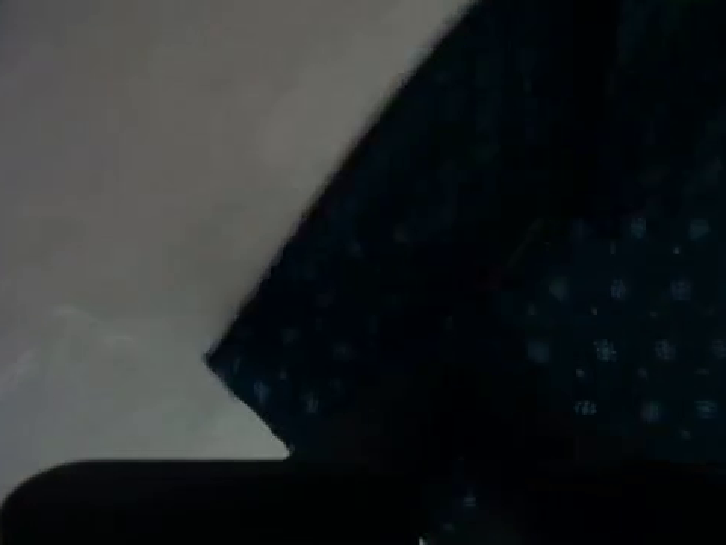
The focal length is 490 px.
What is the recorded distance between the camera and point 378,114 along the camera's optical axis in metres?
0.171

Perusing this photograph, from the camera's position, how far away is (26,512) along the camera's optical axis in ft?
0.128

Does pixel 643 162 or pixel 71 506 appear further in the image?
pixel 643 162

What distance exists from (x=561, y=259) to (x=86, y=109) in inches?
6.82

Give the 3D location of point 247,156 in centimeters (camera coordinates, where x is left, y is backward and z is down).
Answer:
(4.0, -17.7, -4.1)

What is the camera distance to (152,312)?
0.177 m

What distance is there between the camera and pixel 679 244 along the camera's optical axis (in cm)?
16.4

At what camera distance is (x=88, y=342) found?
177mm

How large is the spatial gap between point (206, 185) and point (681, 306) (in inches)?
6.85

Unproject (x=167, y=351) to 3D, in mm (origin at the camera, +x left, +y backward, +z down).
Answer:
(68, -177, 28)

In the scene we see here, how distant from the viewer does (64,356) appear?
0.582ft

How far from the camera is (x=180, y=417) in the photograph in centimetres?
17.7

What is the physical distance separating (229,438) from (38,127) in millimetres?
126

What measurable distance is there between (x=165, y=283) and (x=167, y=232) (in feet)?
0.059

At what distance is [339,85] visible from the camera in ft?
0.581

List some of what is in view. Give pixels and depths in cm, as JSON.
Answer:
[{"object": "pale table", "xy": [103, 197], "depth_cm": 17.7}]
